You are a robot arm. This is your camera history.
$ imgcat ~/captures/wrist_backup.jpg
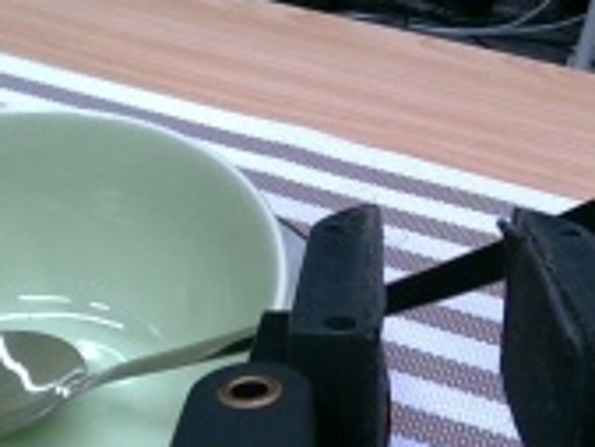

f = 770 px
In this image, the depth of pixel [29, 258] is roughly 212 millimetres.
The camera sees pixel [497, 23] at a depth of 1939 millimetres.
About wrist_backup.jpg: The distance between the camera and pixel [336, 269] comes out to 90 millimetres.
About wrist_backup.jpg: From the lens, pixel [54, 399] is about 183 millimetres away.
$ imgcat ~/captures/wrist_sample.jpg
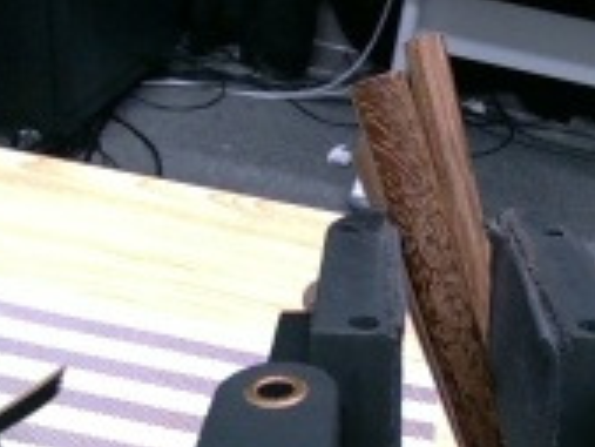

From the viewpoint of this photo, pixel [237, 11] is 2126 millimetres away.
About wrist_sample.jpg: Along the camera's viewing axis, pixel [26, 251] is 433 millimetres out.
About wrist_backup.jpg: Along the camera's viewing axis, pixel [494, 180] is 313 millimetres out.
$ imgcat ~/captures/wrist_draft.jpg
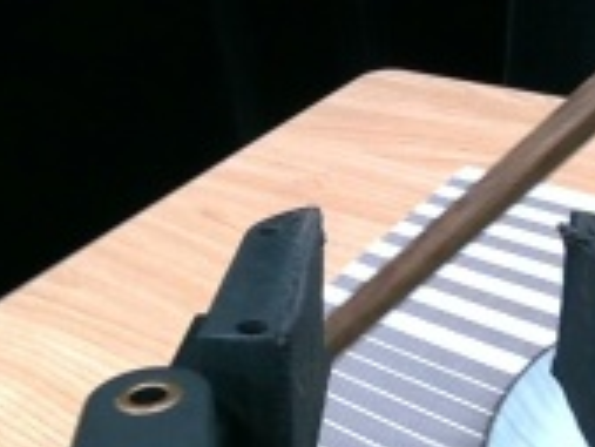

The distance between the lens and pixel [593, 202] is 421 millimetres.
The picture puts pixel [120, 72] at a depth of 1248 millimetres.
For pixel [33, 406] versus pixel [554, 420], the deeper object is pixel [33, 406].
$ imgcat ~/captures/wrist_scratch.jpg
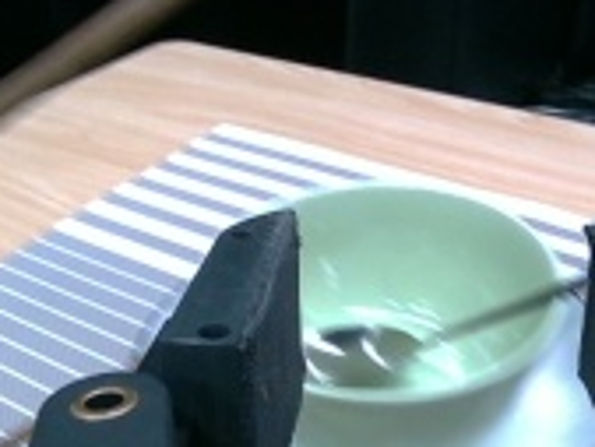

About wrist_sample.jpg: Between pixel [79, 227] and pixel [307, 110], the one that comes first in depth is pixel [79, 227].
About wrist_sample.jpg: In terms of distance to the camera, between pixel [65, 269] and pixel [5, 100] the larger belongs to pixel [5, 100].
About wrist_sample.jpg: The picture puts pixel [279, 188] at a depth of 1660 millimetres.
